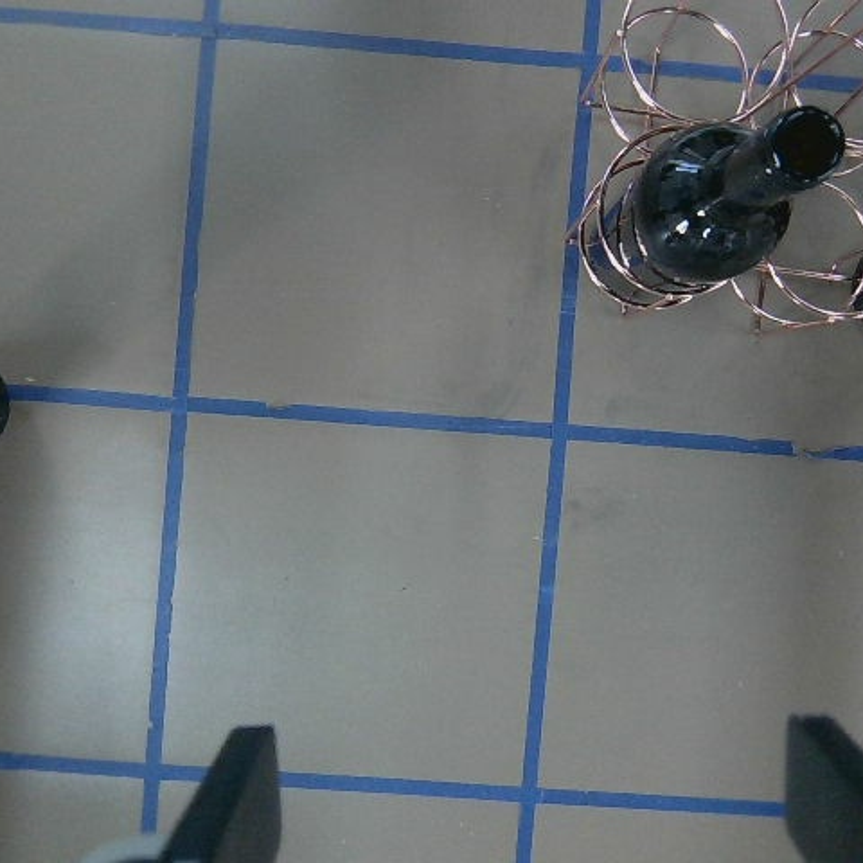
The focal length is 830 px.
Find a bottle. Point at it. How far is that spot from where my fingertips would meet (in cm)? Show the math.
Where the fingertips would meet: pixel (527, 738), depth ≈ 16.0 cm
Bottle: pixel (705, 211), depth ≈ 35.5 cm
Forward = object depth - fingertip depth = 35.5 - 16.0 = 19.5 cm
Right of the fingertips ≈ 8.9 cm
Down from the fingertips ≈ -15.2 cm
Straight-line distance = √(forward² + right² + down²) = √(19.5² + 8.9² + (-15.2)²) = 26.3 cm
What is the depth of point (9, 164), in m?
0.523
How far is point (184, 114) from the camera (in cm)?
52.5
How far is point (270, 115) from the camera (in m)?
0.526
